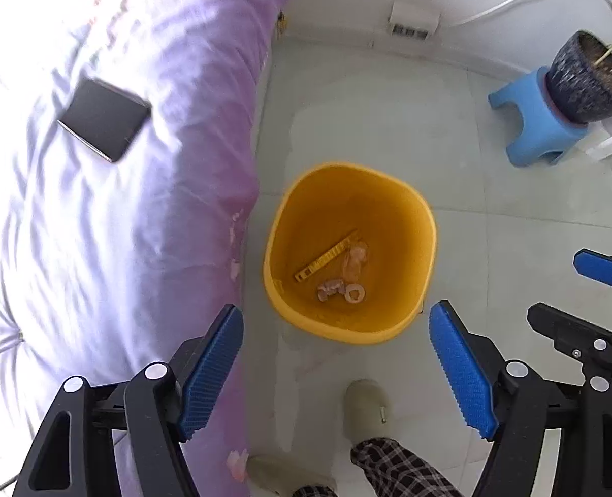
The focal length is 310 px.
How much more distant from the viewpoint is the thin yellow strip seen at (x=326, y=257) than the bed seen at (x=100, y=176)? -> 31.0 cm.
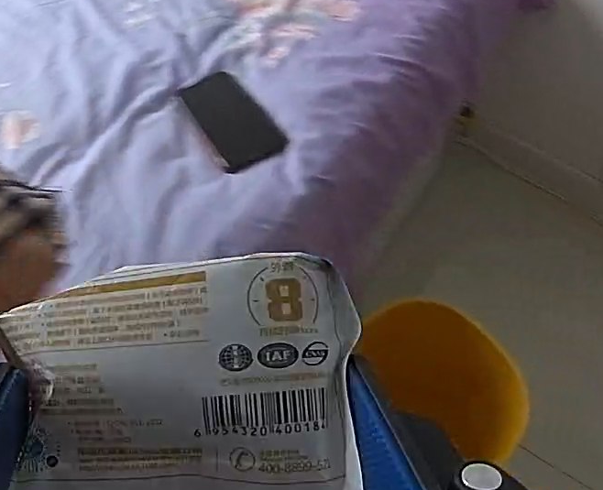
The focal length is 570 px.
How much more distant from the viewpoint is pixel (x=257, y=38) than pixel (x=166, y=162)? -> 11.1 cm.
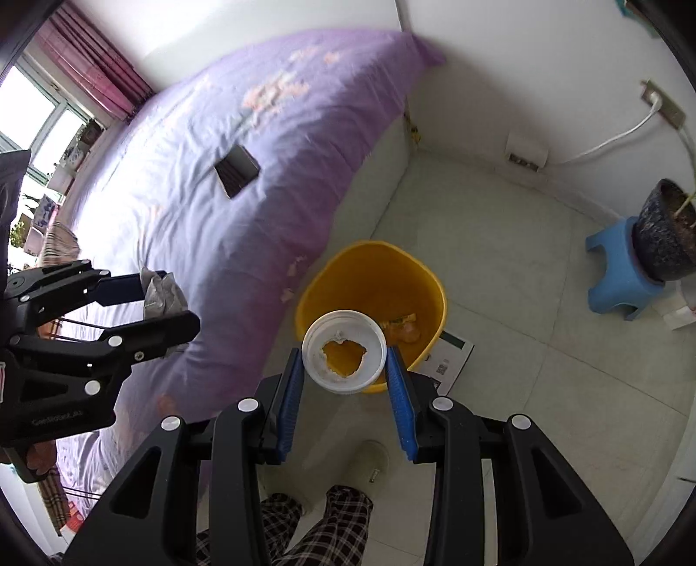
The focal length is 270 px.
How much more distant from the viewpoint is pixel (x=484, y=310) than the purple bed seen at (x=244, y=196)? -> 29.4 cm.
